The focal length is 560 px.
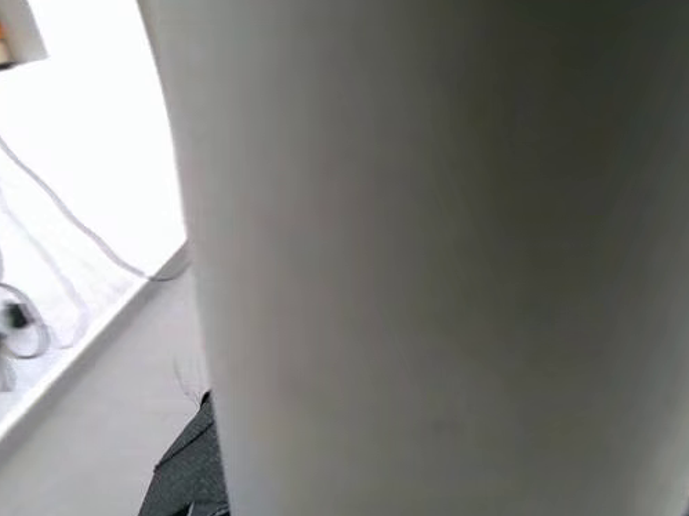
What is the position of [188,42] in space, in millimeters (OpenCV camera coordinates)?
(-13, -17, 45)

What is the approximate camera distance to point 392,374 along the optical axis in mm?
47

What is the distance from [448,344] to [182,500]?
0.04 metres

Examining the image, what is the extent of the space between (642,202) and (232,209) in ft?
0.11

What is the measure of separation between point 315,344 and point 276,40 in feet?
0.08

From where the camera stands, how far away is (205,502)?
62 millimetres

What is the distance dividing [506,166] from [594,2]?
0.039 ft

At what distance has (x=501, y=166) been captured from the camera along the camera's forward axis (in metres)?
0.04

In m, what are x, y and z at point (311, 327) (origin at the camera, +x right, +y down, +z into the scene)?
(-0.003, 0.006, 0.048)

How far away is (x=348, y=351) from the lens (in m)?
0.05

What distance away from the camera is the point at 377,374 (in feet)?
0.15

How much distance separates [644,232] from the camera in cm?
4.2

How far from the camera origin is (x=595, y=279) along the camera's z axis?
4.2 cm

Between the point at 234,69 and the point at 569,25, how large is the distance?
0.02 meters

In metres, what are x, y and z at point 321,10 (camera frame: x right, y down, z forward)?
(-0.002, -0.017, 0.039)

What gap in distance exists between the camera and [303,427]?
0.170ft

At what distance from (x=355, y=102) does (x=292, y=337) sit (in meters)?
0.02

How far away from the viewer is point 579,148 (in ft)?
0.13
